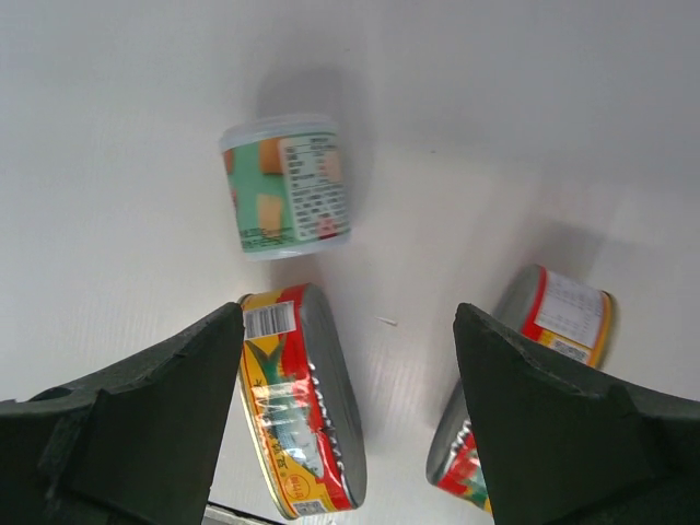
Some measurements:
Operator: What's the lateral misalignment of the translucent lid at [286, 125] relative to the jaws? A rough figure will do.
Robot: left by 3 centimeters
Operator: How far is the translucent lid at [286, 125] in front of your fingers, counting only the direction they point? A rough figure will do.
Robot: about 11 centimeters
